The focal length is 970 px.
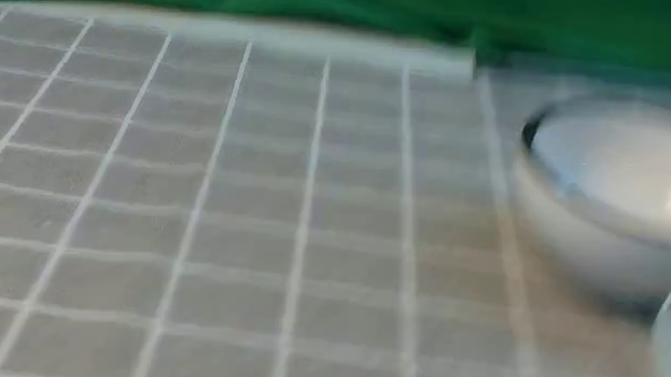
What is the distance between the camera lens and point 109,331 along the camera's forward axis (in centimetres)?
34.6

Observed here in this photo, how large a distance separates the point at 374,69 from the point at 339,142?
102 millimetres

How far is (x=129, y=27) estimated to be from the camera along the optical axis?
585 millimetres

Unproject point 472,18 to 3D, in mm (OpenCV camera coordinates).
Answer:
(87, -108, 628)

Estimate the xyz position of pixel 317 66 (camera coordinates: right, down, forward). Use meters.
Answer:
(-0.011, -0.071, 0.577)

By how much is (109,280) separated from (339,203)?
0.12 meters

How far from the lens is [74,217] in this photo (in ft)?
1.33

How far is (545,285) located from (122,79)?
0.824ft

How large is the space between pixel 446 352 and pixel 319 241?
3.23 inches

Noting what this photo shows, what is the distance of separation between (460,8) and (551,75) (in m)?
0.07

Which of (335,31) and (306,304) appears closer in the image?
(306,304)

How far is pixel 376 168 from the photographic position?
1.582 feet

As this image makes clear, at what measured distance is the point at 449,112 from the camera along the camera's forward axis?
1.809ft

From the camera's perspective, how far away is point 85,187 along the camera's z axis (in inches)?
16.79

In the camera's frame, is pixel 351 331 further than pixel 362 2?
No

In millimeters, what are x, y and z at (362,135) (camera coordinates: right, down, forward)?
(14, -28, 509)

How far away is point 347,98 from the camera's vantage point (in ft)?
1.79

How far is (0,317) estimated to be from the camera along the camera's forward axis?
1.130 ft

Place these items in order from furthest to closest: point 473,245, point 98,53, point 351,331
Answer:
point 98,53
point 473,245
point 351,331

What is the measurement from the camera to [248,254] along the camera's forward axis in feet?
1.32

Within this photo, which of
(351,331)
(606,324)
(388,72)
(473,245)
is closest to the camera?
(351,331)

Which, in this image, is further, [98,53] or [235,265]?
[98,53]
